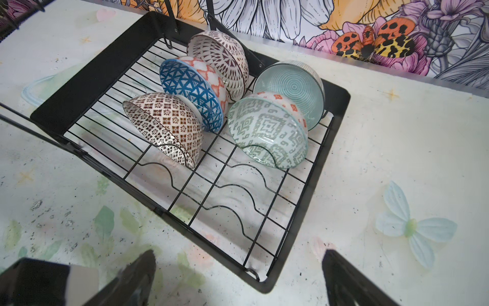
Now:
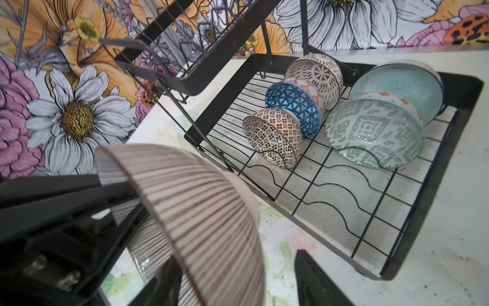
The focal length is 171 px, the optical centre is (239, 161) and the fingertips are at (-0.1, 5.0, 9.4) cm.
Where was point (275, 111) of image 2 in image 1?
[164, 98]
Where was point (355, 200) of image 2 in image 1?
[253, 201]
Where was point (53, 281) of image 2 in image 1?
out of view
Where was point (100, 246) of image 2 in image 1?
out of view
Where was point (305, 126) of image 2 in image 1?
[207, 119]
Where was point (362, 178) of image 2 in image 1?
[261, 178]
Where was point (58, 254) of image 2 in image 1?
out of view
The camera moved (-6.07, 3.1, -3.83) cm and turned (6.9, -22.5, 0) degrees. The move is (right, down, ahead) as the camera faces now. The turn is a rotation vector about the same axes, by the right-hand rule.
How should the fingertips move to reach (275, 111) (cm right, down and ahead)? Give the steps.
In image 1: (164, 98)
Lens distortion: small
With the camera's turn undone = (164, 98) rotated by (-6.9, 22.5, 0) degrees = (237, 125)
Parallax in x = 237 − 275 = -38 px
Pixels from centre = 237 − 239 = -2 px
Depth = (focal length × move right − pixels from centre × move ahead) ÷ parallax = (171 × (-6.07) − (-2) × (-3.83)) ÷ (-38) = (-1037.97 − 7.66) ÷ (-38) = -1045.63 ÷ (-38) = 27.5 cm
Right of the camera ≈ 5.8 cm
Down from the camera ≈ -7.6 cm
Offset = (right, down, depth) − fingertips = (5.8, -7.6, 27.5) − (-0.1, 5.0, 9.4) = (5.9, -12.6, 18.1) cm
Between the fingers? no
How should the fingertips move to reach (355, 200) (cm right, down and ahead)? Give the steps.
In image 1: (253, 201)
Lens distortion: small
With the camera's turn undone = (253, 201) rotated by (-6.9, 22.5, 0) degrees = (329, 230)
Parallax in y = 230 − 200 = 30 px
Pixels from centre = 230 − 161 = 69 px
Depth = (focal length × move down − pixels from centre × move ahead) ÷ parallax = (171 × 3.1 − 69 × (-3.83)) ÷ 30 = (530.1 − (-264.27)) ÷ 30 = 794.37 ÷ 30 = 26.5 cm
Right of the camera ≈ 18.0 cm
Down from the camera ≈ 5.5 cm
Offset = (right, down, depth) − fingertips = (18.0, 5.5, 26.5) − (-0.1, 5.0, 9.4) = (18.1, 0.5, 17.1) cm
Between the fingers? no
